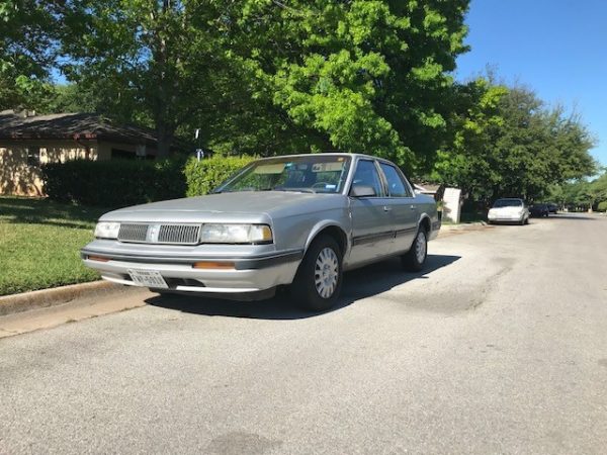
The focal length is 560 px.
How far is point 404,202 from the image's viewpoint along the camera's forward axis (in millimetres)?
7793

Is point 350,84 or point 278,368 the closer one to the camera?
point 278,368

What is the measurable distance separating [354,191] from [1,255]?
4336 mm

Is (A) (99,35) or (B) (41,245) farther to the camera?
(A) (99,35)

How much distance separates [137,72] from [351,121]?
21.8ft

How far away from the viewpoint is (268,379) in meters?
3.89

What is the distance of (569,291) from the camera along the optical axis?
766 cm

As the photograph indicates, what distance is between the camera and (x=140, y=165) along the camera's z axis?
52.7 ft

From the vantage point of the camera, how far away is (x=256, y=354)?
14.5ft

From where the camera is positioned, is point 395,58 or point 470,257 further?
point 395,58

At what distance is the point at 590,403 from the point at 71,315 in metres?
4.49

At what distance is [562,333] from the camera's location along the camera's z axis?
5348 mm

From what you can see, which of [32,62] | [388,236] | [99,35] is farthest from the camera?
[99,35]

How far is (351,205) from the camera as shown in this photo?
6.23m

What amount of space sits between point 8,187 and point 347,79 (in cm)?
1645

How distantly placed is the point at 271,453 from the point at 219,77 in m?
16.0

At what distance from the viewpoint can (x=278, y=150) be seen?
74.2 feet

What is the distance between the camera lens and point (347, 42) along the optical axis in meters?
17.7

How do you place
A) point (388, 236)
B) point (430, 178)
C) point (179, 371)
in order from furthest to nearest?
point (430, 178)
point (388, 236)
point (179, 371)

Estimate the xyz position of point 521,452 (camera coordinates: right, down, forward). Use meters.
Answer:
(1.15, 1.18, 2.95)

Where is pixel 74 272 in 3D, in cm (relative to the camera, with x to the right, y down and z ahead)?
(-255, 50, 623)

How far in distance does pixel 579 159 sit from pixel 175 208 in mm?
43263

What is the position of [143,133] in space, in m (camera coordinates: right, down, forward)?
(-7.06, -4.12, 24.64)
